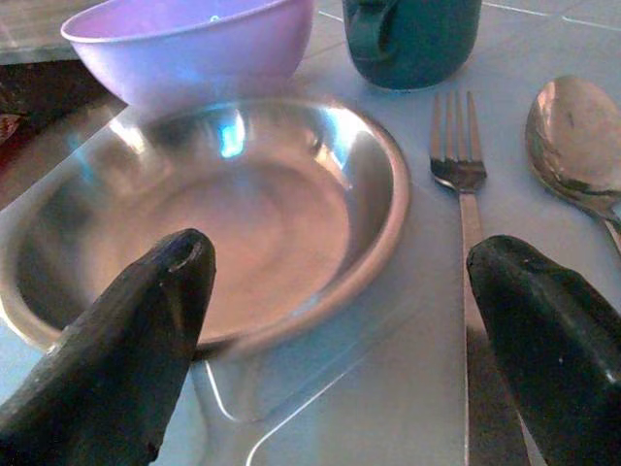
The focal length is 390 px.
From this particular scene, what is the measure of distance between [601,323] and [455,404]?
0.170 ft

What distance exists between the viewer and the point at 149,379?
0.07 metres

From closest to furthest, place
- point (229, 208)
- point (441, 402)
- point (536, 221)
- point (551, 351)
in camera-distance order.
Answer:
1. point (551, 351)
2. point (441, 402)
3. point (536, 221)
4. point (229, 208)

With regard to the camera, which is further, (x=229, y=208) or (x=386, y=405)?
(x=229, y=208)

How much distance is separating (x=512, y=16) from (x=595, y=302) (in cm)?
31.1

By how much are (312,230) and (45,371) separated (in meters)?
0.11

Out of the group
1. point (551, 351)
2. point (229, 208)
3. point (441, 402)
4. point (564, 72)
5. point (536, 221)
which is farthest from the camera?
point (564, 72)

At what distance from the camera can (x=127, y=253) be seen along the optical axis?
16.8 centimetres

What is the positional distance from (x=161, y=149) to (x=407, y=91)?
141 millimetres

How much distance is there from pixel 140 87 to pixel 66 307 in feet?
0.37

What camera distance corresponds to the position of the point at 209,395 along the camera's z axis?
0.12m

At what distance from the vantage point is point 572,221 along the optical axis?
13.9 cm

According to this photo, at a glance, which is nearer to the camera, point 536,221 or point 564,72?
point 536,221

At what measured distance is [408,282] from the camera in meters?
0.13

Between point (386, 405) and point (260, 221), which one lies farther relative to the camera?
point (260, 221)

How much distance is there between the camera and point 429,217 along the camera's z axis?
15.0 cm

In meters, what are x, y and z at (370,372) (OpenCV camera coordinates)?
(0.017, 0.042, 0.114)

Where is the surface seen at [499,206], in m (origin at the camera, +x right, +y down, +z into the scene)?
(0.072, -0.008, 0.150)

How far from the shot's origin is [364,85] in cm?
24.7

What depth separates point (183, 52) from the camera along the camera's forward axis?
0.583 ft

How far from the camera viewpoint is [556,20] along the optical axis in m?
0.28

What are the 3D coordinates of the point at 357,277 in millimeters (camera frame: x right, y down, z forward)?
(13, 14, 112)

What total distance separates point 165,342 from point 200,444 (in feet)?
0.16
